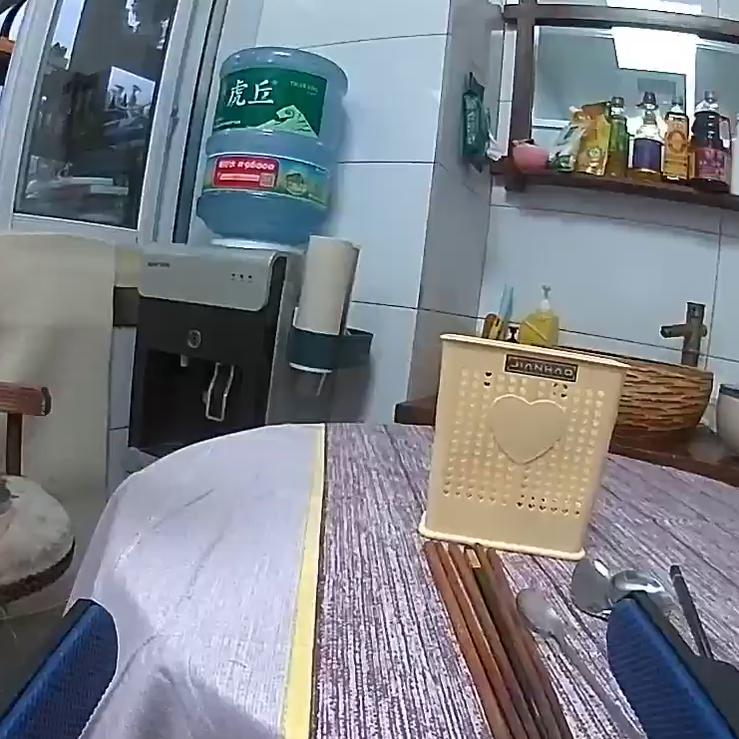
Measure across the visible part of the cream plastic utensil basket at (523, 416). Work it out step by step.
Actual size ≈ 12.8 cm
Opposite edges: (435, 435), (604, 459)
Size in the image = √((604 − 435)² + (459 − 435)²) = 171 px
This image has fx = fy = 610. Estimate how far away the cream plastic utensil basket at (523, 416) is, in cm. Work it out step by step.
Depth = focal length × actual size / size in the image = 610 × 12.8 / 171 = 45.7 cm
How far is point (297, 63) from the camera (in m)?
0.98
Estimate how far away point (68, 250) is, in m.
0.97
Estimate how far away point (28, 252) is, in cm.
89.7
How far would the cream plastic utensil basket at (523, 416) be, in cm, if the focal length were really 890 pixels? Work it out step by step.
Depth = focal length × actual size / size in the image = 890 × 12.8 / 171 = 66.6 cm
